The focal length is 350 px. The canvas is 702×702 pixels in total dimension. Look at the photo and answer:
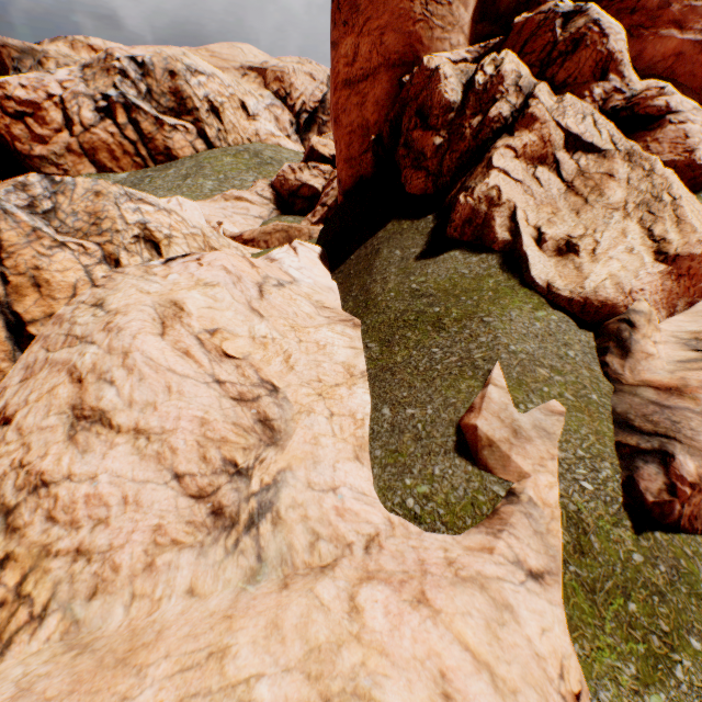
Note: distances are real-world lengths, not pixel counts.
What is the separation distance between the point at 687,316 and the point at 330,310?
16.0 ft

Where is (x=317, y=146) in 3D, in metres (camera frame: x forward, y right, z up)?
(34.81, -3.32, 20.29)

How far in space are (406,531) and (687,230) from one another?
521cm

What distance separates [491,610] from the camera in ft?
7.50

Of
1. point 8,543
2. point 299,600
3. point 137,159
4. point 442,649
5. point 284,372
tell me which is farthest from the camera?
point 137,159

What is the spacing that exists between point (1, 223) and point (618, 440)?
68.5 ft

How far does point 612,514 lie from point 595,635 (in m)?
0.86

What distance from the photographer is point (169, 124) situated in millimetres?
48875

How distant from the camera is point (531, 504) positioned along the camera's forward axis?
2.87 m

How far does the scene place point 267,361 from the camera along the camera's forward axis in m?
4.13

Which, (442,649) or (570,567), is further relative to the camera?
(570,567)

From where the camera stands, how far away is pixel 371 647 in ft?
6.59

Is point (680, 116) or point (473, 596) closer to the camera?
point (473, 596)

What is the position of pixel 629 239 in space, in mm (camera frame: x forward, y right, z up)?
(4770, 3778, 1513)

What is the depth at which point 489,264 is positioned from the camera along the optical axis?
17.0 ft

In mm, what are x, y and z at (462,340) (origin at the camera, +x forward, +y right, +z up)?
(4258, 1351, 126)

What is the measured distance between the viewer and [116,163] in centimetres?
4788

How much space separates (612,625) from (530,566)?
635 mm

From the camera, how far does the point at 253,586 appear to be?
257 cm

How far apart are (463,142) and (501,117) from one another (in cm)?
71

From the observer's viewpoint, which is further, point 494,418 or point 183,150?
point 183,150

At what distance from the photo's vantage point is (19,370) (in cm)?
363

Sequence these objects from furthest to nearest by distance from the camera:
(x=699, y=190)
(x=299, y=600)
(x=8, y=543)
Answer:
(x=699, y=190) > (x=8, y=543) > (x=299, y=600)
